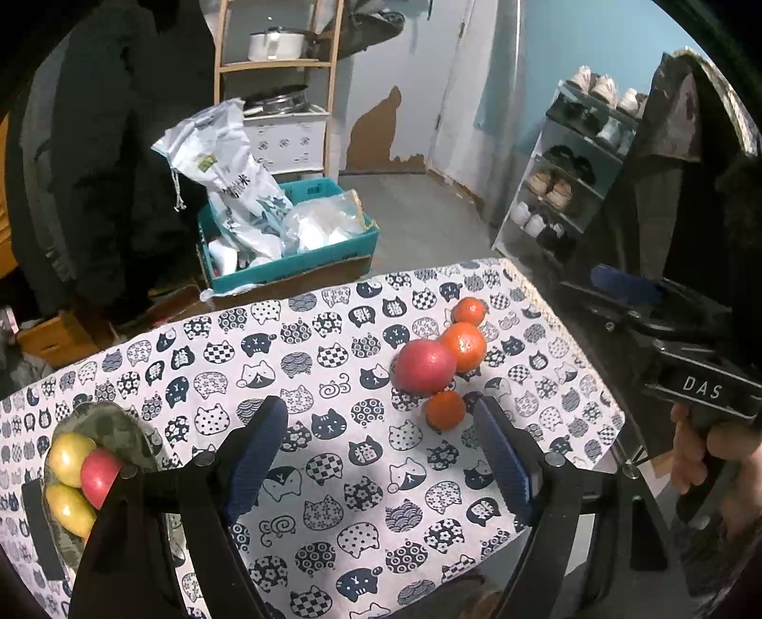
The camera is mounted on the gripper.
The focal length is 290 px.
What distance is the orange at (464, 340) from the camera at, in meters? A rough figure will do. 0.37 m
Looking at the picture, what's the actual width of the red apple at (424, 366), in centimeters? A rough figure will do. 7 cm
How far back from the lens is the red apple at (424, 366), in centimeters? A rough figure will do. 33 cm
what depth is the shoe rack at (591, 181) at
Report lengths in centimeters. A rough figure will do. 80 cm
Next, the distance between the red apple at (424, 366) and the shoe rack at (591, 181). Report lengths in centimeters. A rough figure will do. 106 cm
